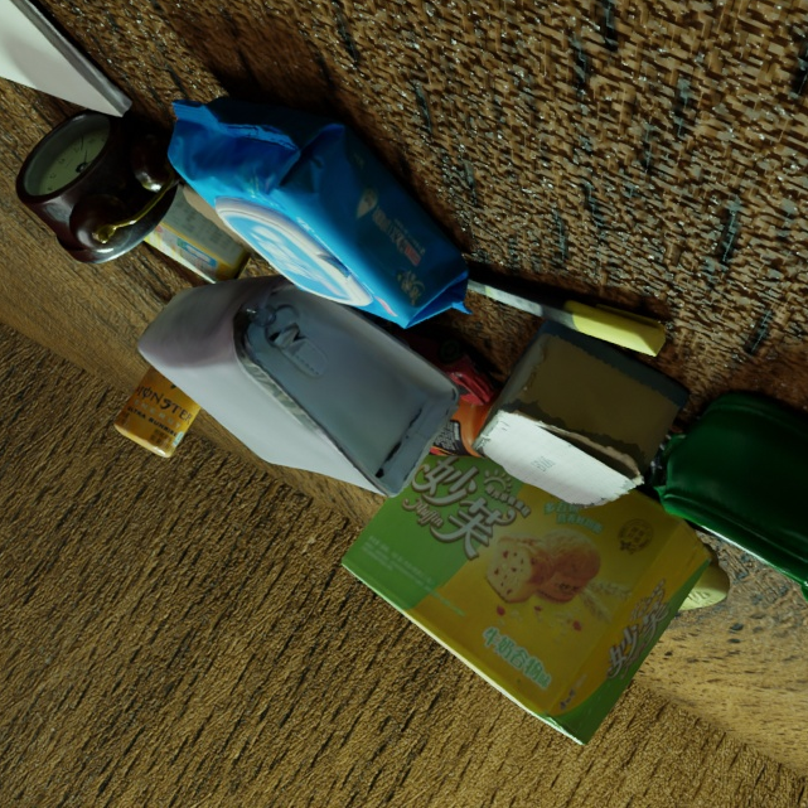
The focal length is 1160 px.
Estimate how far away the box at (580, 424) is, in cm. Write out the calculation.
Edge pixels: (502, 387), (651, 466)
True span ≈ 9.4 cm
Span in the image = √((651 − 502)² + (466 − 387)²) = 169 px
Distance from the camera = focal length × true span ÷ span in the image = 1160 × 9.4 ÷ 169 = 64.5 cm
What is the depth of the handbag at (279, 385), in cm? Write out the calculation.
Edge pixels: (173, 295), (421, 460)
True span ≈ 19.1 cm
Span in the image = √((421 − 173)² + (460 − 295)²) = 298 px
Distance from the camera = focal length × true span ÷ span in the image = 1160 × 19.1 ÷ 298 = 74.3 cm
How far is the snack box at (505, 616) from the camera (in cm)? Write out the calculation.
Edge pixels: (411, 479), (652, 649)
True span ≈ 20.4 cm
Span in the image = √((652 − 411)² + (649 − 479)²) = 295 px
Distance from the camera = focal length × true span ÷ span in the image = 1160 × 20.4 ÷ 295 = 80.2 cm
